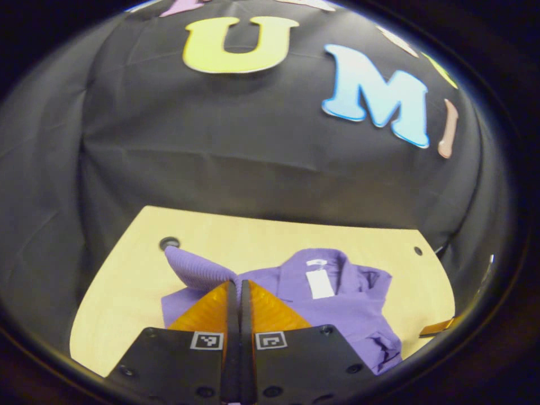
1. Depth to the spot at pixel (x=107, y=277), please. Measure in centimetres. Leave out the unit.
25.4
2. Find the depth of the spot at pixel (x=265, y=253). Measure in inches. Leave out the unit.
17.8
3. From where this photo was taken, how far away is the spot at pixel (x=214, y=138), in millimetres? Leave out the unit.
495
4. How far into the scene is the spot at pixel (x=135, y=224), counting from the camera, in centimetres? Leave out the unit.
44.3
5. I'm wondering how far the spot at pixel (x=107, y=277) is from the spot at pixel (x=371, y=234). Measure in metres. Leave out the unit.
0.832
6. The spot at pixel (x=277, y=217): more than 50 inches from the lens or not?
no
